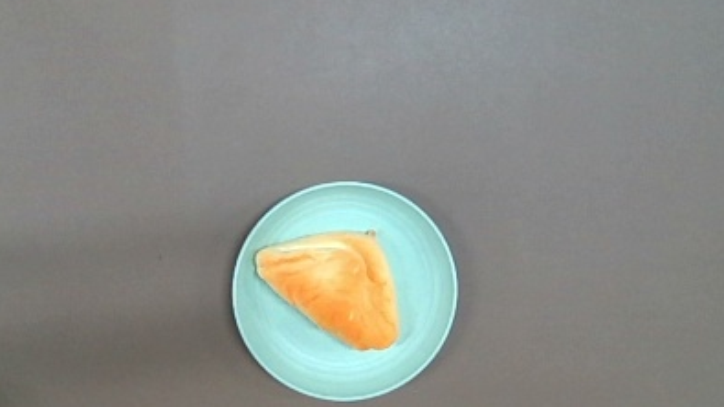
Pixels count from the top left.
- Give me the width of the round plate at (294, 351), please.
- That'd be about 20.0 cm.
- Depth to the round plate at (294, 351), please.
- Maybe 64.5 cm.
